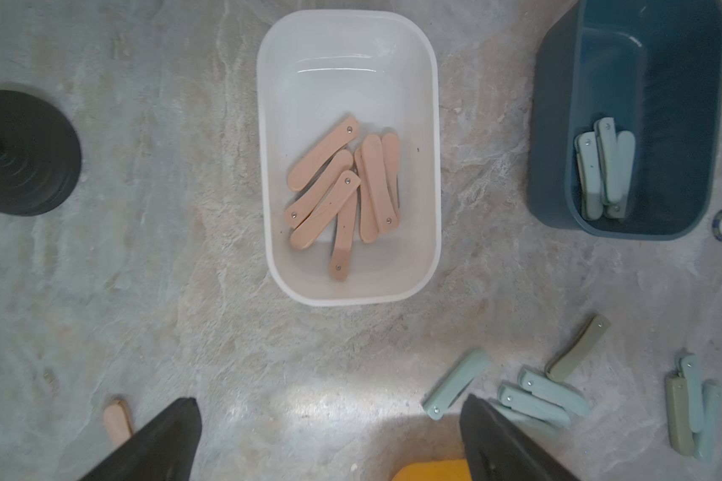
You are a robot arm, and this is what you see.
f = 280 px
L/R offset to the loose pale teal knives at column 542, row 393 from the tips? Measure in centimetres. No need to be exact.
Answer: Right: 25 cm.
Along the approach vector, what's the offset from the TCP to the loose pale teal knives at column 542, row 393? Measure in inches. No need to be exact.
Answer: Around 7 in.
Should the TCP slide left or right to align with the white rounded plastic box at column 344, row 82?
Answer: Right.
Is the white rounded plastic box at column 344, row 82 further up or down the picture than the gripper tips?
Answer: Up.
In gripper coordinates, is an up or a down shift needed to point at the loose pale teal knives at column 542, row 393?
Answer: Down.
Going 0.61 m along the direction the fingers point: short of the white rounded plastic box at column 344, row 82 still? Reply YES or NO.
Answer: NO.
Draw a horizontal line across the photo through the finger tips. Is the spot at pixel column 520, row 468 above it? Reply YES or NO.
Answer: NO.
